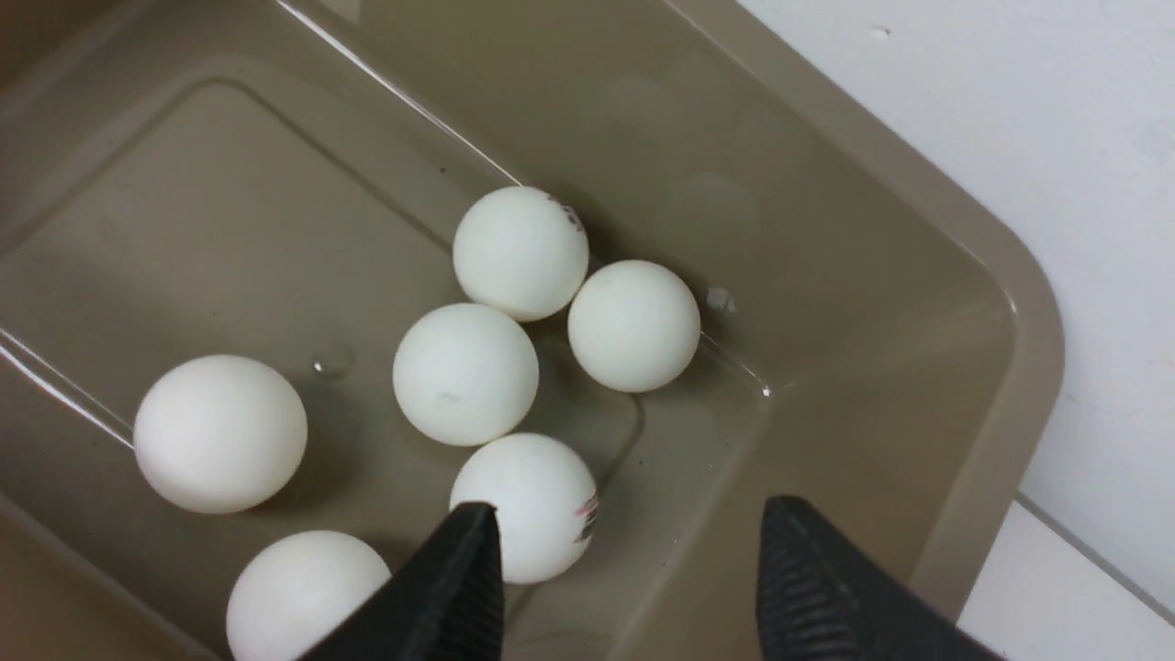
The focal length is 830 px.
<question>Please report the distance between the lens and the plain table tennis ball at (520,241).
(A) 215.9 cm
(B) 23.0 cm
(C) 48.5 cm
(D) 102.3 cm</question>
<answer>B</answer>
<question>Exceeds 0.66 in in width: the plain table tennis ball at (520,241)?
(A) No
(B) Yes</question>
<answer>B</answer>
